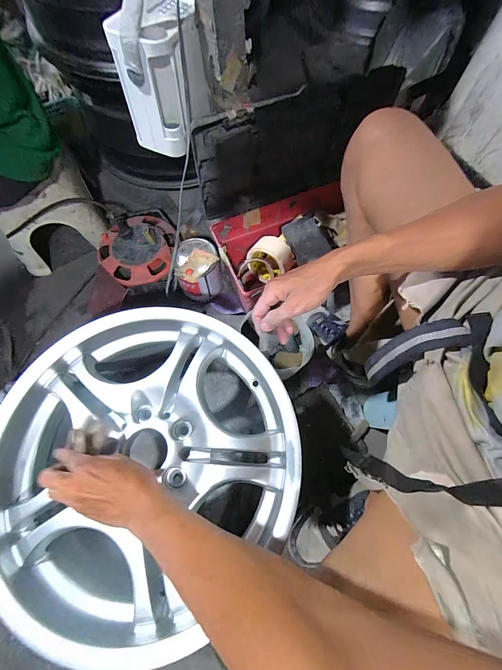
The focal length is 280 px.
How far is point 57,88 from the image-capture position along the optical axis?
2.732 ft

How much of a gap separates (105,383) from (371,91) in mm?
703

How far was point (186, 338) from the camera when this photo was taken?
19.97 inches

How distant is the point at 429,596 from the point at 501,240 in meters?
0.36

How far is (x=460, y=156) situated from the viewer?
0.48m

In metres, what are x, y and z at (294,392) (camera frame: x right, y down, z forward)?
(0.098, 0.130, 0.649)

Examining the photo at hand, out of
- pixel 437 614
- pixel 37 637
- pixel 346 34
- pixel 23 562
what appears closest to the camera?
pixel 437 614

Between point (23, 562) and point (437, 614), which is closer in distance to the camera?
point (437, 614)

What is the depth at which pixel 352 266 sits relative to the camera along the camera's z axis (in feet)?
1.18

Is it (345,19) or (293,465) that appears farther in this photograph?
(345,19)

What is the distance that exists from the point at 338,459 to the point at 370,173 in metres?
0.52

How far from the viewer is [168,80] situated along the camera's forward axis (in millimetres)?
430

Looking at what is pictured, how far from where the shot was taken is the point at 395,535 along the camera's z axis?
297 millimetres

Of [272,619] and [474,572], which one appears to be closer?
[272,619]

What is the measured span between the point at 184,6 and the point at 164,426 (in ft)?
2.03

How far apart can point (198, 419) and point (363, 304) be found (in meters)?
0.36

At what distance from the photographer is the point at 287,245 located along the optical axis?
63.2 centimetres

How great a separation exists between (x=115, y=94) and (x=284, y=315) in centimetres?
64.0

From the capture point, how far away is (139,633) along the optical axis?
0.35 m

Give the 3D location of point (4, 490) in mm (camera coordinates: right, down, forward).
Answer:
(-369, 232, 426)

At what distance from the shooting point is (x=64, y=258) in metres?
0.79

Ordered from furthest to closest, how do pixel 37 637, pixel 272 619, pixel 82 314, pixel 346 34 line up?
1. pixel 346 34
2. pixel 82 314
3. pixel 37 637
4. pixel 272 619

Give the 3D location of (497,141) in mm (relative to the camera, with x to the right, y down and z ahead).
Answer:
(376, -294, 433)
